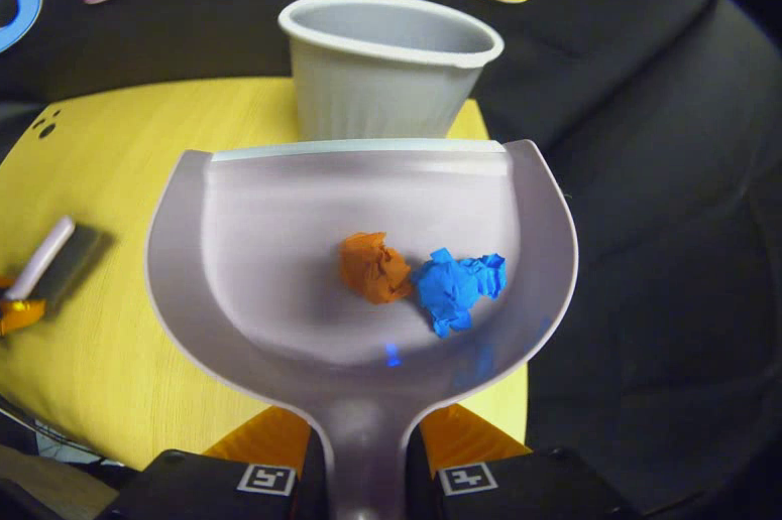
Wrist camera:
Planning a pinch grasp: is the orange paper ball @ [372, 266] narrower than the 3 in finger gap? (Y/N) Y
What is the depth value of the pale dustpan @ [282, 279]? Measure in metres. Close to 0.160 m.
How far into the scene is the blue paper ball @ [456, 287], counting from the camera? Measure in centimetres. Maybe 14.5 cm.
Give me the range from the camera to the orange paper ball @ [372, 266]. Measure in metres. Somewhere near 0.157 m.
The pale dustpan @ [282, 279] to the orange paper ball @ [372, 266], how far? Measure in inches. About 1.8 in, straight-line.
